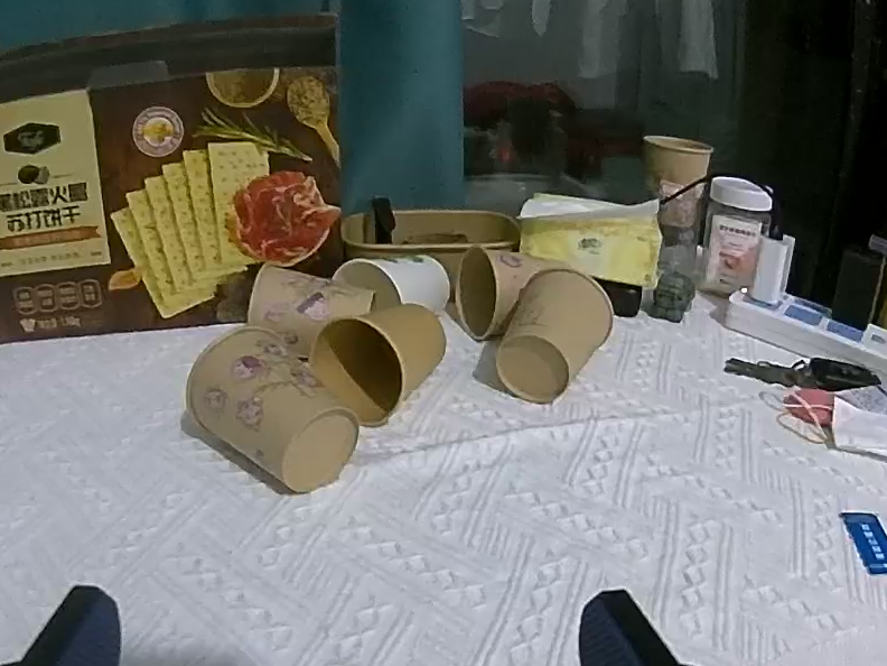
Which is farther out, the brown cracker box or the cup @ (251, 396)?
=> The brown cracker box
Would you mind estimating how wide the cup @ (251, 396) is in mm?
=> 61 millimeters
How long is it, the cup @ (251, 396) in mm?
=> 101 millimeters
